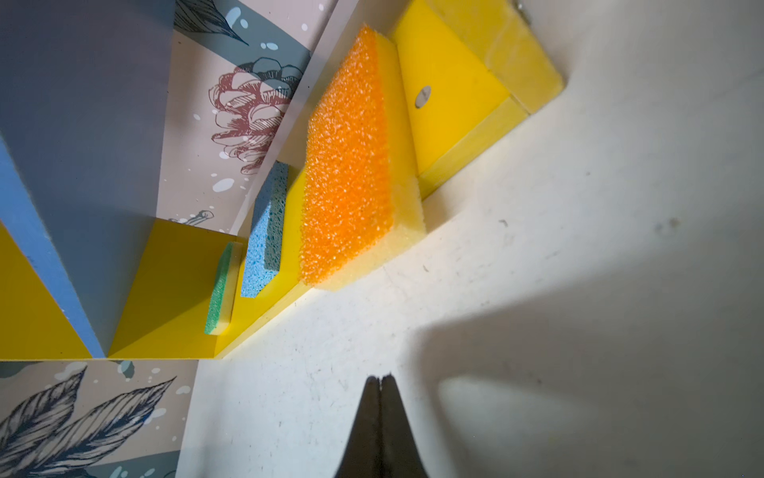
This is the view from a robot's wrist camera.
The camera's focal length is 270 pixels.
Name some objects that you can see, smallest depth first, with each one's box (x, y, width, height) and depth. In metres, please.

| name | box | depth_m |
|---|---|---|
| yellow wooden shelf | [392, 0, 171, 198] | 0.099 |
| orange sponge | [301, 26, 124, 264] | 0.105 |
| blue sponge | [240, 162, 48, 136] | 0.238 |
| green and yellow sponge | [205, 242, 38, 93] | 0.369 |
| yellow wooden shelf | [109, 170, 200, 190] | 0.395 |

